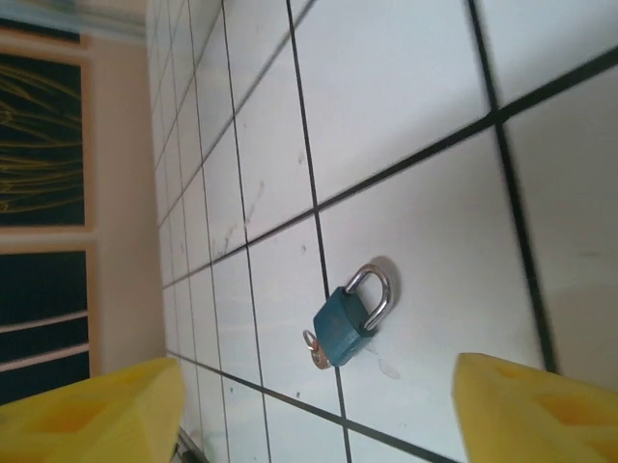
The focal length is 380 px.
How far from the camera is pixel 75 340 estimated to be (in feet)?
2.00

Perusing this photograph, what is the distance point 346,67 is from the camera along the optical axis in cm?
16.4

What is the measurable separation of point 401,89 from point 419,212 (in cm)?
4.5

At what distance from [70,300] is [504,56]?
0.69 metres

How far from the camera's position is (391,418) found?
0.474 feet

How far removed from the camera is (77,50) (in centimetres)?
70.2

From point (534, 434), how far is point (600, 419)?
0.61 inches

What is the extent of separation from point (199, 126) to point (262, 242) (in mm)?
191

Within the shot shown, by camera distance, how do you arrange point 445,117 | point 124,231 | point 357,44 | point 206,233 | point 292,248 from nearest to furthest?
1. point 445,117
2. point 357,44
3. point 292,248
4. point 206,233
5. point 124,231

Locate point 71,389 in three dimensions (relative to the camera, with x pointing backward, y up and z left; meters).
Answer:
(-0.074, -0.030, 0.046)

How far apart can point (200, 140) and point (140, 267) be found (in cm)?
37.8

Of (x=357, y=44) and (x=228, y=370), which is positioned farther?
(x=228, y=370)

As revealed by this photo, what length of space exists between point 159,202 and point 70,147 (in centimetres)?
21.3

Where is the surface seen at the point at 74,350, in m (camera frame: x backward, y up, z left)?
(-0.606, -0.185, 0.375)

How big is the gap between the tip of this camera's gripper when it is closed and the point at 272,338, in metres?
0.15

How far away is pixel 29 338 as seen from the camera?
583 millimetres

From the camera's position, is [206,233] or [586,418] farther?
[206,233]

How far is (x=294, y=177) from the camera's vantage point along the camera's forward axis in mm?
207

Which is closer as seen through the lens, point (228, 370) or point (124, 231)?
point (228, 370)

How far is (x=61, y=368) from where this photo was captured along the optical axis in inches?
23.34

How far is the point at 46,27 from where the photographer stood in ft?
2.24

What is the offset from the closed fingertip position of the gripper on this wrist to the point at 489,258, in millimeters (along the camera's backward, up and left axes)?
(-14, 28, -49)

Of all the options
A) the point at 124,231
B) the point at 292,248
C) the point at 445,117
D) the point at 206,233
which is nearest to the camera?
the point at 445,117

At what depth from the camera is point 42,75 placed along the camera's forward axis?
0.67 meters

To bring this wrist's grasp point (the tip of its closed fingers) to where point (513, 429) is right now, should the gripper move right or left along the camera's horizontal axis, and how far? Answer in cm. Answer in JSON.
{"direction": "right", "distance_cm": 3.4}

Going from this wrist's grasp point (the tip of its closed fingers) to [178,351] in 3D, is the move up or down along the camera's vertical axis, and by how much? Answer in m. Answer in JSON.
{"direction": "down", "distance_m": 0.124}

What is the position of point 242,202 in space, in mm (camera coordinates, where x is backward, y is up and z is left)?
(-277, 24, 48)
